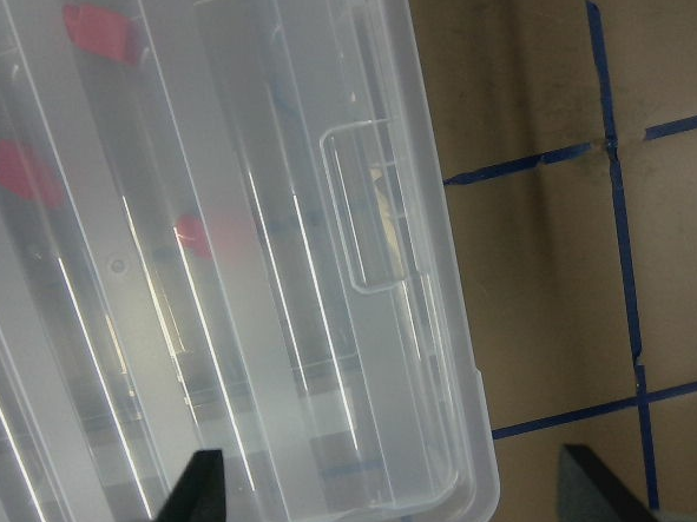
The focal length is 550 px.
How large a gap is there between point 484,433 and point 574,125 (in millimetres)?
269

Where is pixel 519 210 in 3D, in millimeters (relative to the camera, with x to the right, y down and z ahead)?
(144, -43, 458)

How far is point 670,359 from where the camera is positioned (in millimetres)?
494

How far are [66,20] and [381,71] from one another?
0.728 ft

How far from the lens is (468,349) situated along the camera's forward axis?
30.3 cm

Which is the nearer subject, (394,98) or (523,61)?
(394,98)

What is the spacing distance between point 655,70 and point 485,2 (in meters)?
0.149

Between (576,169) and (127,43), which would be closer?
(127,43)

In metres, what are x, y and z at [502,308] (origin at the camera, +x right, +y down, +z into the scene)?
(0.135, 0.041, 0.478)

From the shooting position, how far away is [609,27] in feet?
1.400

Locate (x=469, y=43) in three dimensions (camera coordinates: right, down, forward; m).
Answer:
(0.095, -0.172, 0.427)

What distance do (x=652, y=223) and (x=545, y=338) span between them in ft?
0.440

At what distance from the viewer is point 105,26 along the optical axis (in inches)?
13.82

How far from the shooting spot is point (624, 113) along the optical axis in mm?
442

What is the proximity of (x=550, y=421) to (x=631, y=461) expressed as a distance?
0.093 meters

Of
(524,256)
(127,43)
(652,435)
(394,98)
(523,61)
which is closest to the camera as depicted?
(394,98)

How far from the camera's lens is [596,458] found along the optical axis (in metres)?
0.134

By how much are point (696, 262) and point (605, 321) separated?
93 mm

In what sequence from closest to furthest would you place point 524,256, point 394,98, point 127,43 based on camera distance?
point 394,98
point 127,43
point 524,256

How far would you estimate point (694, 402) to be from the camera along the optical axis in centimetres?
50.4

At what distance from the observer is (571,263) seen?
0.470m

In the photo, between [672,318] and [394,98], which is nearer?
[394,98]

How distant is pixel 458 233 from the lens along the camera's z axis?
1.519 feet
